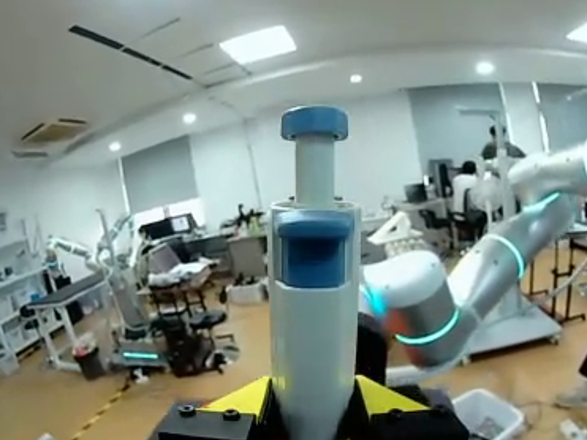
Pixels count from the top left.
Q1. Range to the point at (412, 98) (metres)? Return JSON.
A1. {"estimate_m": 4.930}

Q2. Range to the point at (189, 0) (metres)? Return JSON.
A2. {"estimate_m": 1.823}

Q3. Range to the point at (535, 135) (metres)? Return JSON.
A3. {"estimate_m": 4.608}

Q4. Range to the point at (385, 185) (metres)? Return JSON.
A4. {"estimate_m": 5.125}

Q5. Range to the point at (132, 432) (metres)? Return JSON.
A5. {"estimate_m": 1.635}

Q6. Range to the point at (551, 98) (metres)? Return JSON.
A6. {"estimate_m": 4.406}

